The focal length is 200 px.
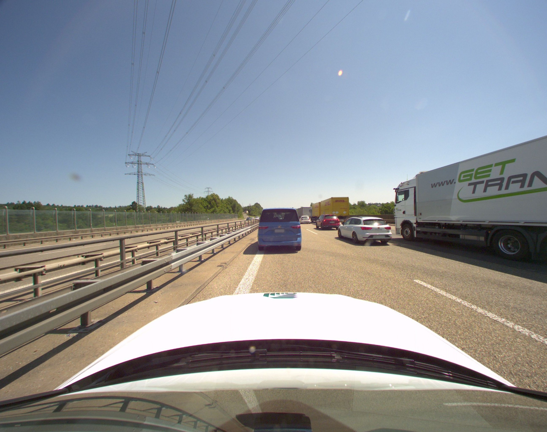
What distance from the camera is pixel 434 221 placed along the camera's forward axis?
9.72 metres

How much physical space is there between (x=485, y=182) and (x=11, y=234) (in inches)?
1316

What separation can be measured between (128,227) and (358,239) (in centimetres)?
3569

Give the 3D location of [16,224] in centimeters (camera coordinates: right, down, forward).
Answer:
(-2408, 92, 1887)

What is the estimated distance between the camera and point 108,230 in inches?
1133

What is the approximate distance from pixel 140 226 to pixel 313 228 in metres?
30.1

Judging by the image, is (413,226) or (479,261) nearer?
(479,261)

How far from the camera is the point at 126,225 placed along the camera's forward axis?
32.5 metres

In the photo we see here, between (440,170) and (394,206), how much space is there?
402cm

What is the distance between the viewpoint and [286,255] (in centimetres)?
793

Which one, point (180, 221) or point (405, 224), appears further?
point (180, 221)

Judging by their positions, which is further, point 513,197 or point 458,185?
point 458,185

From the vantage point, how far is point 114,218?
100 feet

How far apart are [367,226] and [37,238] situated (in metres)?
28.6

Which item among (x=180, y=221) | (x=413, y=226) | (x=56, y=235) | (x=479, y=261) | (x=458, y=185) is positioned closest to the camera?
(x=479, y=261)

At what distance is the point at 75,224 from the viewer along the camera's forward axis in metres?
24.6

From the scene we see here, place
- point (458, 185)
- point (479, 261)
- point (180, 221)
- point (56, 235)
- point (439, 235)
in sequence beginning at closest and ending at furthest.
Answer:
point (479, 261) < point (458, 185) < point (439, 235) < point (56, 235) < point (180, 221)

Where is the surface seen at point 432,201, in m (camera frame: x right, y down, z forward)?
(7.40, -0.61, 9.78)

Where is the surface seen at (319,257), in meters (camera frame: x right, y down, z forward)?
(1.47, 1.48, 7.14)

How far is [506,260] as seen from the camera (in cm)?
644

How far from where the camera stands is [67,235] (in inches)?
912

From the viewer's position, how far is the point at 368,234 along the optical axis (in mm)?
10047

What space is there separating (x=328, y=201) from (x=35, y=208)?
3366 cm
